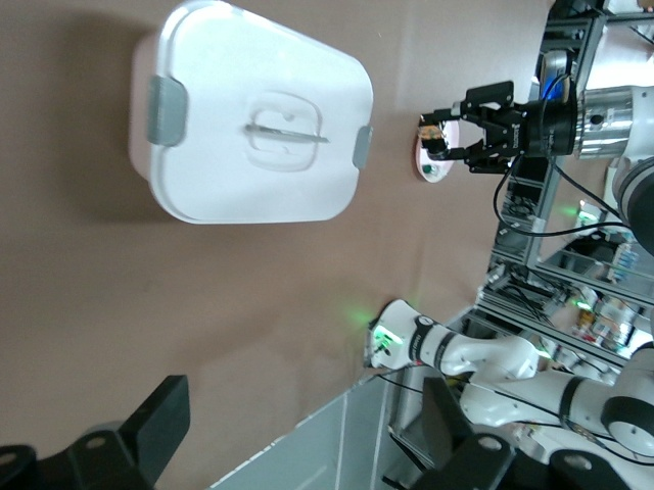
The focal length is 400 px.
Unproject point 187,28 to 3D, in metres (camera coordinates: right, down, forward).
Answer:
(-0.139, -0.216, 0.382)

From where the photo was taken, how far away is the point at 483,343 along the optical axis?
98.4 cm

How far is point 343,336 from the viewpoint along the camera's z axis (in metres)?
1.029

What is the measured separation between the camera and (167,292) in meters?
0.632

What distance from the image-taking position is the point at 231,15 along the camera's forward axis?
1.341ft

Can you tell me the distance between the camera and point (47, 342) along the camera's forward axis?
529 millimetres

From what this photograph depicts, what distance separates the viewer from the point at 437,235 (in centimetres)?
122.2

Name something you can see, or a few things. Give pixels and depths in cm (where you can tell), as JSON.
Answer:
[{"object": "box", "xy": [257, 128], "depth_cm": 47.0}, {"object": "switch", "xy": [434, 130]}]

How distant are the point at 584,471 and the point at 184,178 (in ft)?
1.381

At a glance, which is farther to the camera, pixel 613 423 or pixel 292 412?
pixel 292 412

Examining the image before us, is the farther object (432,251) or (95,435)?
(432,251)

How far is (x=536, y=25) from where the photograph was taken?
1.239 meters

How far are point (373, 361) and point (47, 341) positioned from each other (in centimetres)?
82.6

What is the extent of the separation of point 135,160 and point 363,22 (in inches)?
19.60

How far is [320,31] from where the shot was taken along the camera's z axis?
0.674 metres

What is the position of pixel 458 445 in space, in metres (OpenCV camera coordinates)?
(0.037, 0.056, 0.113)

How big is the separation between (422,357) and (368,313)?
18.1cm

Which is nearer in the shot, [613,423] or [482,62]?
[613,423]
